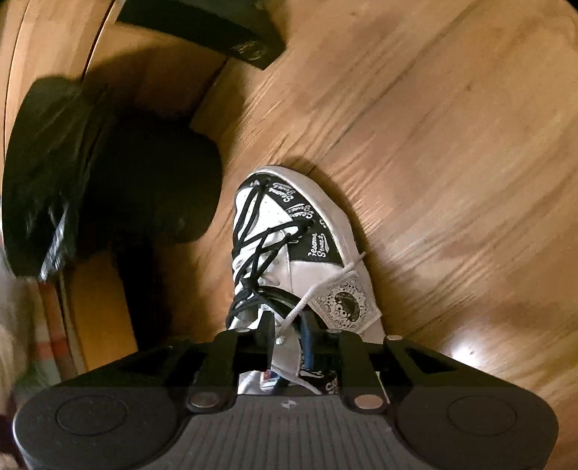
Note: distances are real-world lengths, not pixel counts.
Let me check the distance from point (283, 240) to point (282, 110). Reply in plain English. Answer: It comes to 18.4 cm.
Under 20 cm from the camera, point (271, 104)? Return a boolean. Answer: False
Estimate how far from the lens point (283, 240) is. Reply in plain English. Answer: 21.6 cm or so.
